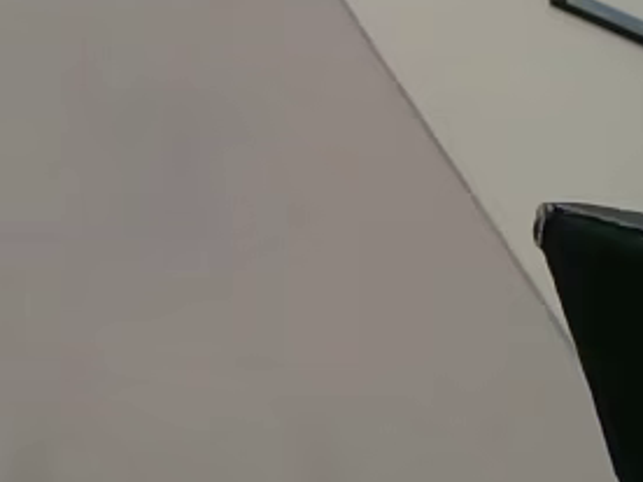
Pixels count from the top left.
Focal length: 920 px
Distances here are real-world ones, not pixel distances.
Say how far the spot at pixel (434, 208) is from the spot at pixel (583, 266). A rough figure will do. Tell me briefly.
roughly 10 inches

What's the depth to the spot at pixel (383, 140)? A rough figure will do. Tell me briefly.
Somewhere near 15 inches.

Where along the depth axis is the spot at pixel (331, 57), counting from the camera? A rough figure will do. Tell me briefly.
Roughly 15 inches from the viewpoint.

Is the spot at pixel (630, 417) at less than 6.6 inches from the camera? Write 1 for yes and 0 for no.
1

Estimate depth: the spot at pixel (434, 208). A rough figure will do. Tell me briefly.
Estimated at 14 inches.

